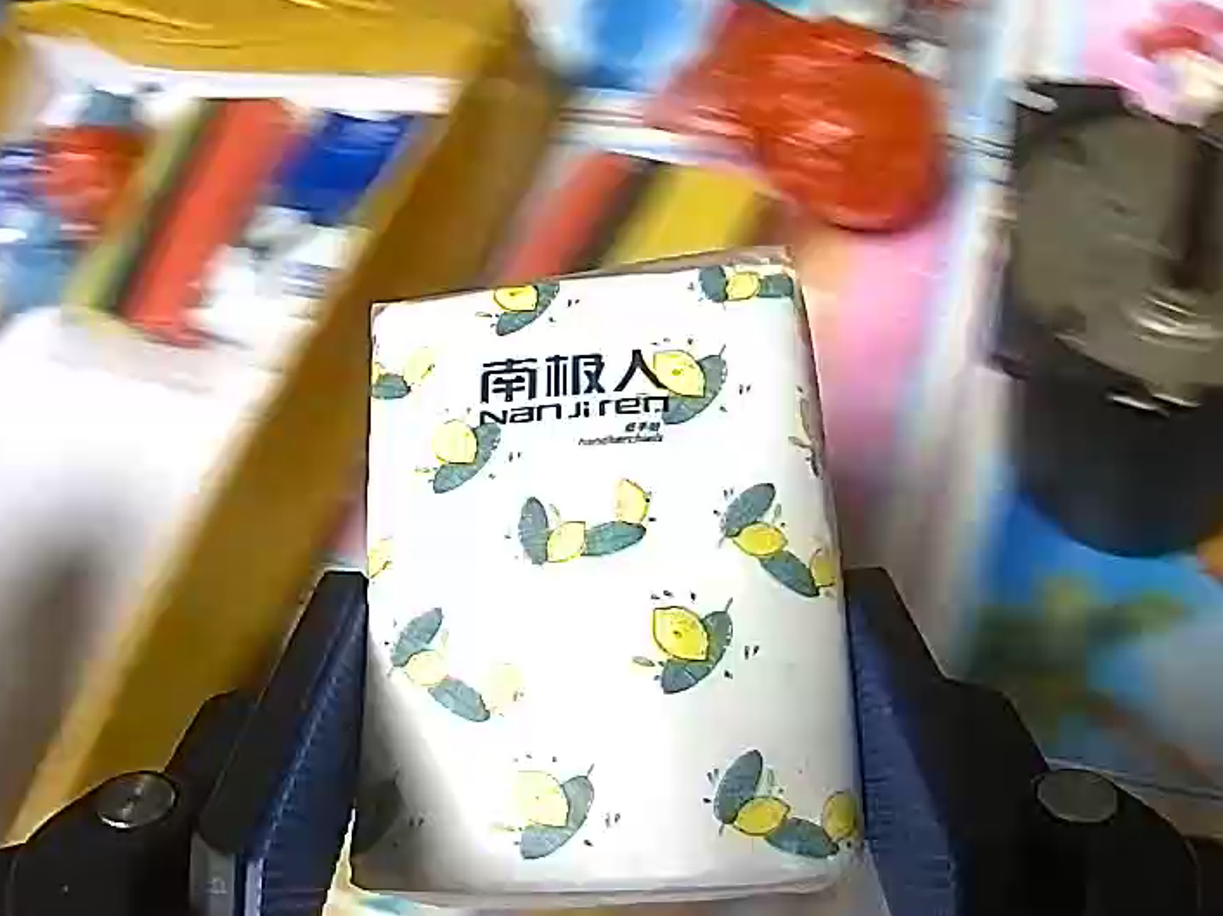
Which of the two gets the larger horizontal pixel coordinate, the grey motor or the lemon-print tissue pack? the grey motor
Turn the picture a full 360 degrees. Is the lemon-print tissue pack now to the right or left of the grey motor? left
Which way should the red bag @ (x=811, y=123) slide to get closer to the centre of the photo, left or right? left
